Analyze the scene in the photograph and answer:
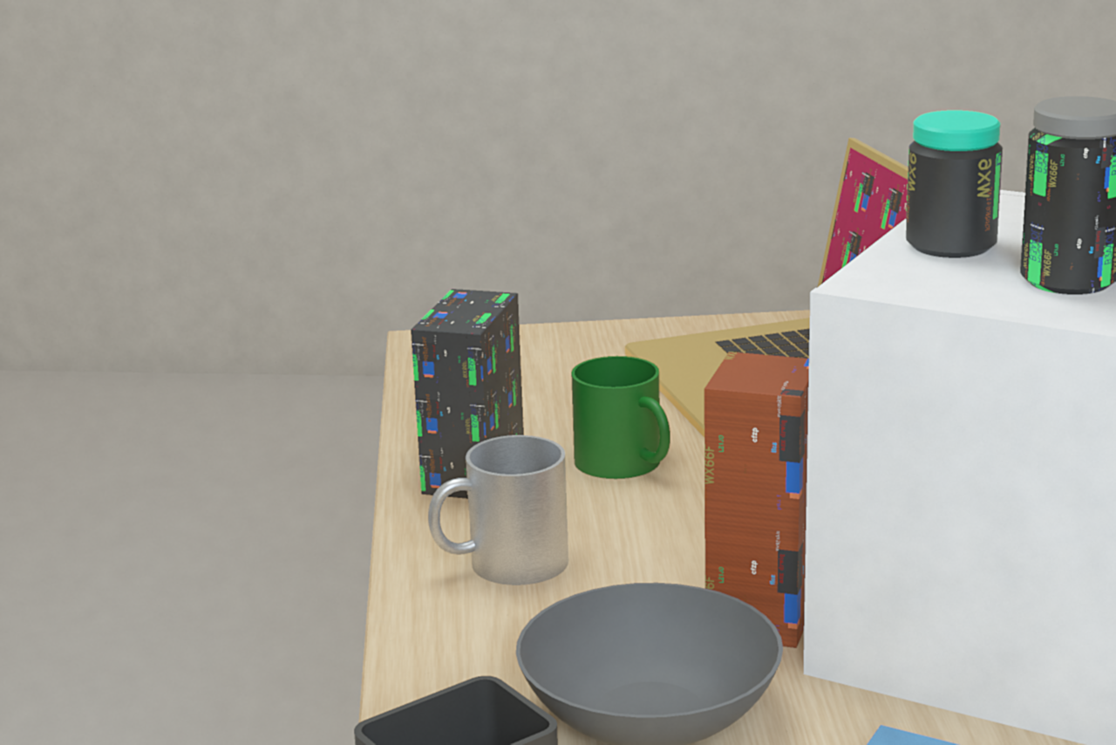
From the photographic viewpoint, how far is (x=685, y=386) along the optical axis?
1.91 metres

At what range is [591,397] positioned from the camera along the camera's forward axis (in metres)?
1.72

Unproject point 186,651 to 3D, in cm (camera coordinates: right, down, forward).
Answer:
(-60.9, 45.6, 309.3)

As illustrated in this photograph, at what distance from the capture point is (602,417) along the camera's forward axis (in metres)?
1.72

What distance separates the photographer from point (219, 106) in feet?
13.17

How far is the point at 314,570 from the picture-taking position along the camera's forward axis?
334.6cm

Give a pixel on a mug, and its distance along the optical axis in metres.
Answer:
(618, 417), 1.717 metres

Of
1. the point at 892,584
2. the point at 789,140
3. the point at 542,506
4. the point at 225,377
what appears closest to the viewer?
the point at 892,584

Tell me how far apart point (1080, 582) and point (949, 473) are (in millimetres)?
112

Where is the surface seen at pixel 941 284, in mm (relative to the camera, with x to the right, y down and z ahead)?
(265, -61, 1305)

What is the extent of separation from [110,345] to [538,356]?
2.43 m

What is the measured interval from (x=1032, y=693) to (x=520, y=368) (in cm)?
62.3

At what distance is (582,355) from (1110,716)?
859mm

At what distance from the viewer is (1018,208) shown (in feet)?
4.81

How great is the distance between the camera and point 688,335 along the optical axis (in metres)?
2.05

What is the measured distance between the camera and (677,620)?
1.42 metres

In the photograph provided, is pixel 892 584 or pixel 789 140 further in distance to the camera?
pixel 789 140

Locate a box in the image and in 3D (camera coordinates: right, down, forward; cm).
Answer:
(758,486), at (14.9, 8.5, 140.4)

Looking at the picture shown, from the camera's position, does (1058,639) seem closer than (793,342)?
Yes
